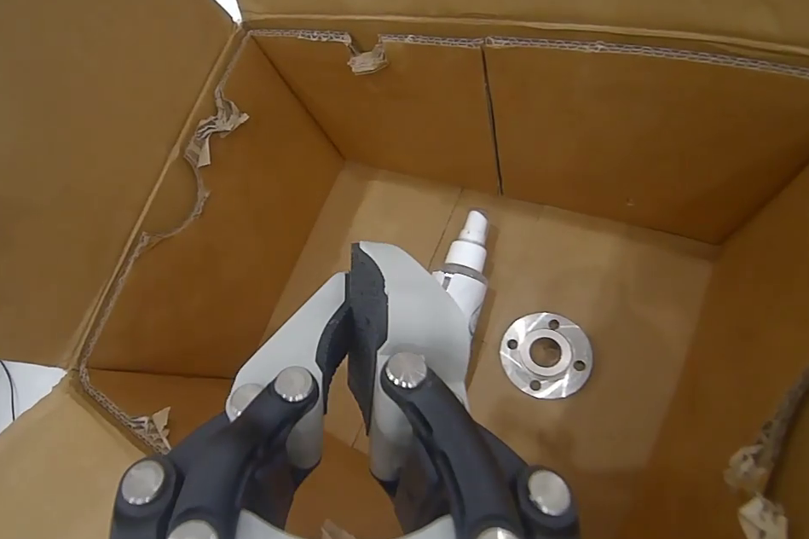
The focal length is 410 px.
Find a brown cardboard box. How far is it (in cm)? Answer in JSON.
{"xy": [656, 55], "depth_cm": 14.8}
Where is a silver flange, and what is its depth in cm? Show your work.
Location: (546, 358)
Edges: (501, 361), (591, 350)
Apparent span = √((591 − 501)² + (361 − 350)²) = 91 px
Actual span ≈ 5.7 cm
Distance from the camera = focal length × actual span ÷ apparent span = 410 × 5.7 ÷ 91 = 25.7 cm
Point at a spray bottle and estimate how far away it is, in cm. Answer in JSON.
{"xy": [463, 281], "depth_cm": 27.8}
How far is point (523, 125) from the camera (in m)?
0.222
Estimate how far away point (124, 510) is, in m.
0.064
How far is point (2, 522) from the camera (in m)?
0.156
